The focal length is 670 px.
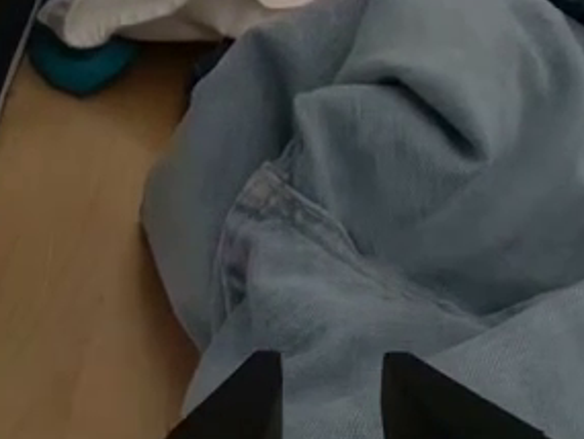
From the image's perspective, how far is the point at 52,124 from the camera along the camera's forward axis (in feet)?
1.12

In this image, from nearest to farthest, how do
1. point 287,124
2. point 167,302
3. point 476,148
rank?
point 476,148 < point 287,124 < point 167,302

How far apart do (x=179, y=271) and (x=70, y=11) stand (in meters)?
0.18

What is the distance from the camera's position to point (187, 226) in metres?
0.24

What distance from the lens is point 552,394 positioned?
177 millimetres

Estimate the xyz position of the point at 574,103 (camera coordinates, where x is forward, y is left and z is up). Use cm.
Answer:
(24.6, -10.2, 4.2)

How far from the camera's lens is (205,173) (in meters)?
0.24

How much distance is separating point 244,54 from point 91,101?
15.3 cm

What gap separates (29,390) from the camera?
24.5cm

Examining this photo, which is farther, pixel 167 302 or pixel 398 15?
pixel 167 302

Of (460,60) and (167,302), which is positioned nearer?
(460,60)

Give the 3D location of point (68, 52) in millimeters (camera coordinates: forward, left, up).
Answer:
(358, 120, 89)

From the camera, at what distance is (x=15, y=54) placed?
33.3 cm

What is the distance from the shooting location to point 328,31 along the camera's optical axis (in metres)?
0.23

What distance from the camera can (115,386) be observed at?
254mm

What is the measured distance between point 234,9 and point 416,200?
17.9cm

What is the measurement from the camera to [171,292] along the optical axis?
0.824 ft

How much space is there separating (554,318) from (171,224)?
0.458 ft

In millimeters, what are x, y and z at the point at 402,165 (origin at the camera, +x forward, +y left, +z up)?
(200, -33, 16)

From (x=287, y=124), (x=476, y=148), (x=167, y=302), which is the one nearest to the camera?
(x=476, y=148)

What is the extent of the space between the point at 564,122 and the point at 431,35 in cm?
6.9

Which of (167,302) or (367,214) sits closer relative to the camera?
(367,214)

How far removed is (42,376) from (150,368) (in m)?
0.04
